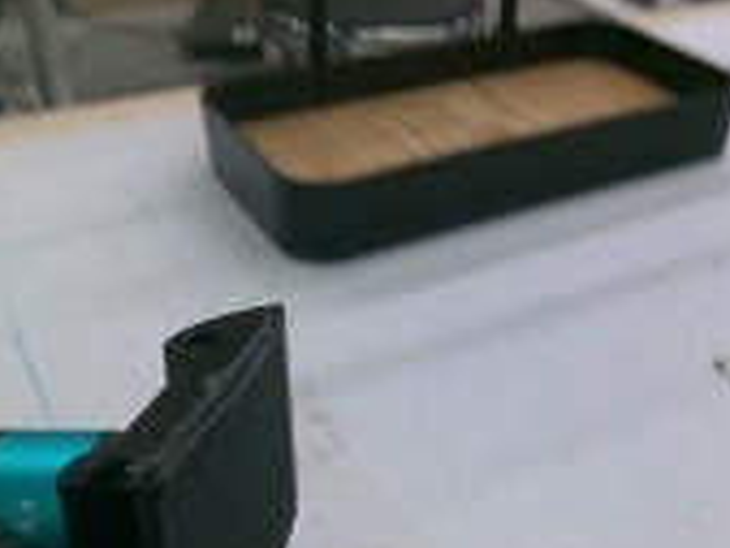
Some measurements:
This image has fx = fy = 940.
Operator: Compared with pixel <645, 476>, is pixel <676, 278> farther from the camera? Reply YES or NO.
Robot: YES
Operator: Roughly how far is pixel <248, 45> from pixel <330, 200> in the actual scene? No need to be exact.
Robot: Approximately 2175 millimetres
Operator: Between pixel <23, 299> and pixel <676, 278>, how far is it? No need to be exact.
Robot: Approximately 205 millimetres
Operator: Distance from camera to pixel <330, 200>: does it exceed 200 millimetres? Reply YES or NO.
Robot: YES
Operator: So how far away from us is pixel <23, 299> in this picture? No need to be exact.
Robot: Approximately 299 millimetres
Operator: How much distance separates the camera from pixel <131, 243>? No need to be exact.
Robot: Approximately 326 millimetres
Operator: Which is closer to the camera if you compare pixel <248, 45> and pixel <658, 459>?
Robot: Pixel <658, 459>
